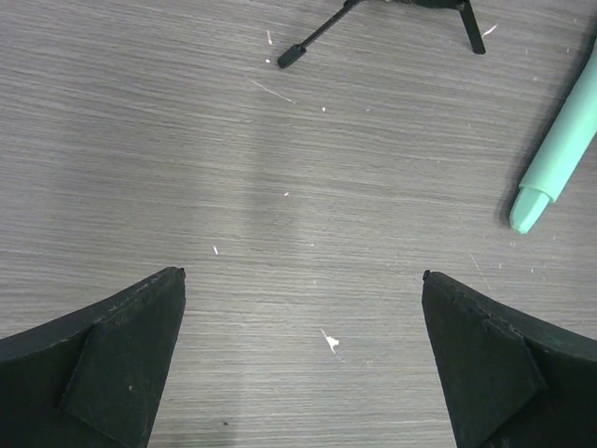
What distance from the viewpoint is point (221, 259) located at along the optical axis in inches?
12.28

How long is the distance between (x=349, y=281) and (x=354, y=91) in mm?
154

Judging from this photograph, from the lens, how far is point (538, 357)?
73 mm

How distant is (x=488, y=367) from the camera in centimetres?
9.3

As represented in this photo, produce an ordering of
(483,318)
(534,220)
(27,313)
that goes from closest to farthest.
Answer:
(483,318) → (27,313) → (534,220)

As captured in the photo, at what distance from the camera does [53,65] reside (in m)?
0.28

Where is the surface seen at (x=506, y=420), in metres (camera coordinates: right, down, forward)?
(0.045, 0.042, 0.085)

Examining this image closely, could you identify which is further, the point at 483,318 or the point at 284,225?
the point at 284,225

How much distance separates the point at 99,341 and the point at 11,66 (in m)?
0.28

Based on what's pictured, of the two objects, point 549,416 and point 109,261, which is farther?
point 109,261

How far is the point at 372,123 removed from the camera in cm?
32.5

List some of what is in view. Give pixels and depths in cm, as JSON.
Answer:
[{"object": "tabletop", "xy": [101, 140], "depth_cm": 29.1}]

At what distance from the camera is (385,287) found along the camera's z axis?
13.28 inches

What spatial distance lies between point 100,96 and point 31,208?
0.304ft

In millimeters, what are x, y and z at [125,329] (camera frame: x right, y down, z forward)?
(-43, 26, 101)

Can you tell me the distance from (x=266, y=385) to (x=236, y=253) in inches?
4.37

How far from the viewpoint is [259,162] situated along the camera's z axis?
31.2cm

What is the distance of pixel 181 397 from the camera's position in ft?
1.03
